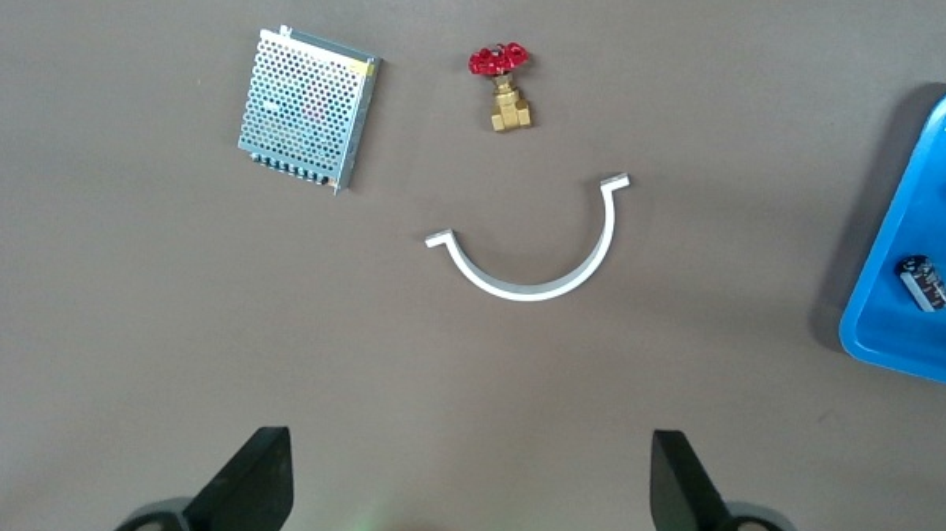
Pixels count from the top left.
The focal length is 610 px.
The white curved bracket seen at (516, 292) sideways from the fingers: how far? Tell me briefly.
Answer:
0.016 m to the right.
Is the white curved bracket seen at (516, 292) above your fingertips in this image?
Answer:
Yes.
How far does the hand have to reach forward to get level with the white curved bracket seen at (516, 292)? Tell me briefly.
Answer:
The white curved bracket seen at (516, 292) is 0.430 m ahead.
